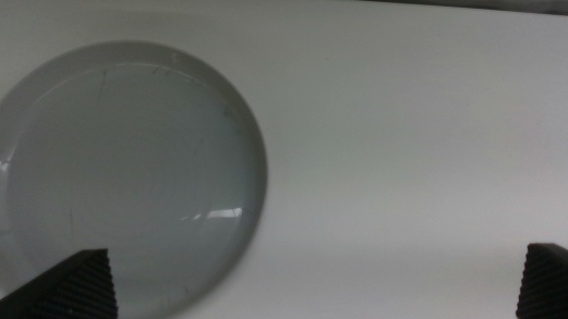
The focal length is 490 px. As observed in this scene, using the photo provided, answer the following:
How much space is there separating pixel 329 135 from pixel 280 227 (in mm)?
75

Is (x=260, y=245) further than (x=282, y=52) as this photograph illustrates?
No

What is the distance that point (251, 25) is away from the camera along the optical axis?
1.223 ft

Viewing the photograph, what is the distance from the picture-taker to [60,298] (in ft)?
0.316

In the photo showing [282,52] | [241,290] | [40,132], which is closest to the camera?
[241,290]

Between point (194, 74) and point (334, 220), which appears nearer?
point (334, 220)

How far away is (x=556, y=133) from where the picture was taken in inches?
14.27

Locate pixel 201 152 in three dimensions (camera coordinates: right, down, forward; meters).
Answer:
(-0.057, -0.005, 0.340)

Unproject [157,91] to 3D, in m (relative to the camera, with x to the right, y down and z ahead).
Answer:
(-0.090, -0.048, 0.351)

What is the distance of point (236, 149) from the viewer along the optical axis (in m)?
0.342

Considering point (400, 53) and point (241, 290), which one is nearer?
point (241, 290)

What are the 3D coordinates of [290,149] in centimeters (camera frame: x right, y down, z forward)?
(0.5, -0.7, 34.5)

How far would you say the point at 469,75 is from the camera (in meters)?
0.372

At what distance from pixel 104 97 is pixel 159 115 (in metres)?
0.041

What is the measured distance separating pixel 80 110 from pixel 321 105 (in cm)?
16.8

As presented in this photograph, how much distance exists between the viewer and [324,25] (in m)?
0.377

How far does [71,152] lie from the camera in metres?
0.334

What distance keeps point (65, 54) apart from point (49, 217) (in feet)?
0.376

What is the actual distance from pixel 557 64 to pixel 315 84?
7.50 inches

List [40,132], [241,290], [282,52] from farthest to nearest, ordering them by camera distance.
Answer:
[282,52] → [40,132] → [241,290]

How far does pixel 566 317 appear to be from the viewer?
0.326ft

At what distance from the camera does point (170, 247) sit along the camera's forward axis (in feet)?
1.054

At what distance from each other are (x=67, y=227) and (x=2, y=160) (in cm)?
6.3
